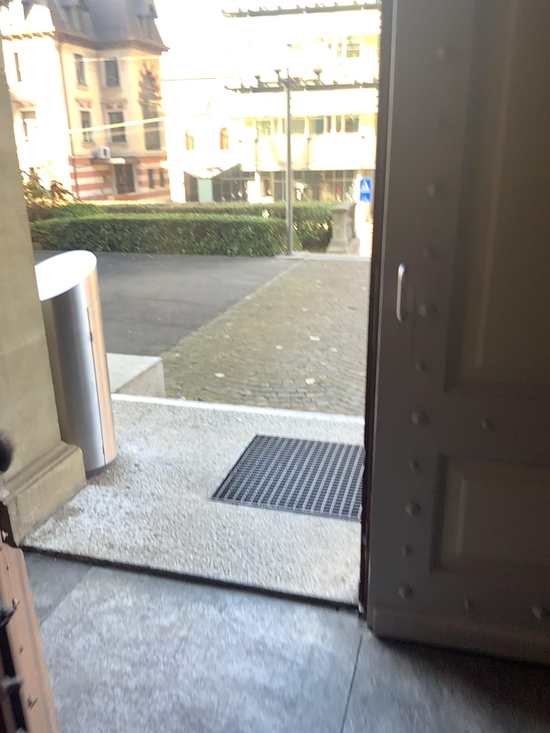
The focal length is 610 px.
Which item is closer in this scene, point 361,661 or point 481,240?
point 481,240

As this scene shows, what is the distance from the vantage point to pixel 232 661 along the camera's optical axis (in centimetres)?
189

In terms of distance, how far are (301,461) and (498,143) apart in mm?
2064

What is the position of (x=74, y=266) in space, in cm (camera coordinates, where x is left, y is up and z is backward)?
(88, 41, -270)

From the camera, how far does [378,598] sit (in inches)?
74.4

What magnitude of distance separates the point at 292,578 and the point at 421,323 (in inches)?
45.2

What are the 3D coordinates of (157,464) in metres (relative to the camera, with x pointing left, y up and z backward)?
(0.60, -0.55, -3.16)

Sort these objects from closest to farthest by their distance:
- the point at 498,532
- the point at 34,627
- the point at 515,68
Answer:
the point at 34,627 < the point at 515,68 < the point at 498,532

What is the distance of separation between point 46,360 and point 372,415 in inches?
57.8

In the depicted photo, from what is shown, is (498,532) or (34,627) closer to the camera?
(34,627)

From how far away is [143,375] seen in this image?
4.47 metres

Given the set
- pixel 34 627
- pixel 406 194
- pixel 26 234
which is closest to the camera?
pixel 34 627

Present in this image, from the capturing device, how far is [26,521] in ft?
7.99

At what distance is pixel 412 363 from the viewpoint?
5.39 feet

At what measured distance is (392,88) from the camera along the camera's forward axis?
4.98 ft

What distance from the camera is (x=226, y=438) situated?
350 centimetres

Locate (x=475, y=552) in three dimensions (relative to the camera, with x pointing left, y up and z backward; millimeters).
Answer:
(-584, -563, -1765)

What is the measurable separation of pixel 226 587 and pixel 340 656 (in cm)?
51

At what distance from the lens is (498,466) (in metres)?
1.67

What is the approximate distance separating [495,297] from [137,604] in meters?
1.57

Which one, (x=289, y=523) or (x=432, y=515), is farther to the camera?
(x=289, y=523)

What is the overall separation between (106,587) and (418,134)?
1839mm

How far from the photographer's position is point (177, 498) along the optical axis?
111 inches
